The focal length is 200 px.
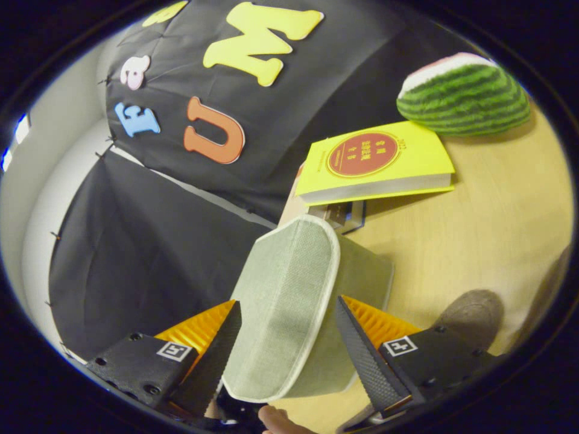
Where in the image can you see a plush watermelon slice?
(462,93)

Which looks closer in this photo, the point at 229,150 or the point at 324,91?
the point at 324,91

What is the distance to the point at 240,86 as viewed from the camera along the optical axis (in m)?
0.486

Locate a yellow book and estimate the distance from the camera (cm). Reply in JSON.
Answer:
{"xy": [376, 163], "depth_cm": 28.6}

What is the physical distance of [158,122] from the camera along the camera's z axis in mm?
706

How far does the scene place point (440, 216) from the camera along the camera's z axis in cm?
21.8

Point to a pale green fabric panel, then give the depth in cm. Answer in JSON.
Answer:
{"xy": [285, 313], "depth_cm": 16.4}

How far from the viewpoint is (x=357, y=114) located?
46.6 cm

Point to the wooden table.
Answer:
(496, 229)

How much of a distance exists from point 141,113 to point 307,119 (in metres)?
0.886

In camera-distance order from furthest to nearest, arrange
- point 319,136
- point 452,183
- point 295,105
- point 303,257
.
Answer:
point 319,136
point 295,105
point 452,183
point 303,257

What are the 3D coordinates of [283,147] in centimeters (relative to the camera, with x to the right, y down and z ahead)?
(-1.9, -28.5, 66.5)

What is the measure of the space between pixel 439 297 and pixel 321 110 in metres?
0.575

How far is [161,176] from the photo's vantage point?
39.61 inches

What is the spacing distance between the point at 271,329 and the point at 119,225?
3.957 ft

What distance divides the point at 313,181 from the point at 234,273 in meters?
0.866

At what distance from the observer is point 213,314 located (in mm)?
108

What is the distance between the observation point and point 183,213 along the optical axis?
0.996 metres

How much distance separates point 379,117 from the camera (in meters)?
0.445

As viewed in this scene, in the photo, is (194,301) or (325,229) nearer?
(325,229)

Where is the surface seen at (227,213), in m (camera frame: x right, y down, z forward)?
(-0.337, -0.023, 1.042)
